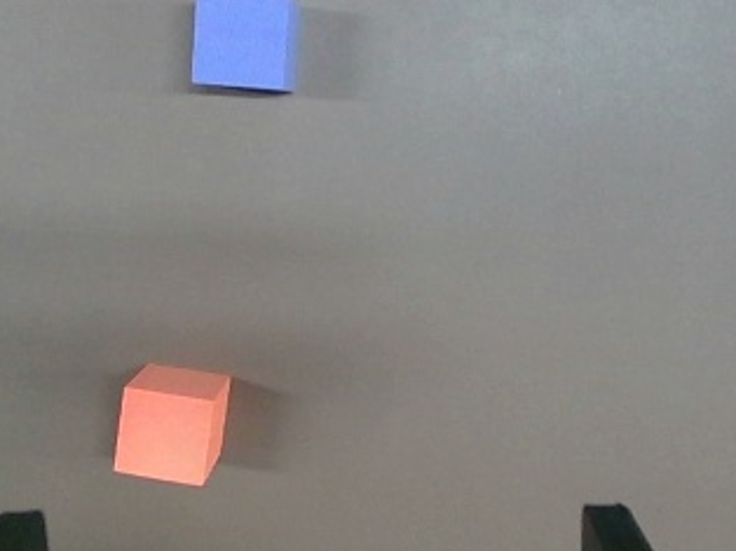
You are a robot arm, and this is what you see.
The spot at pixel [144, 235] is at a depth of 66 centimetres.
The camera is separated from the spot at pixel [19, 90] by 64 centimetres.
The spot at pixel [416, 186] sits 64 centimetres from the camera.
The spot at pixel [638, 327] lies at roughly 65 centimetres from the camera.
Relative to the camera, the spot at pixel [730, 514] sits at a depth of 68 centimetres.
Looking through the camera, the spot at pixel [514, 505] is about 68 centimetres away.
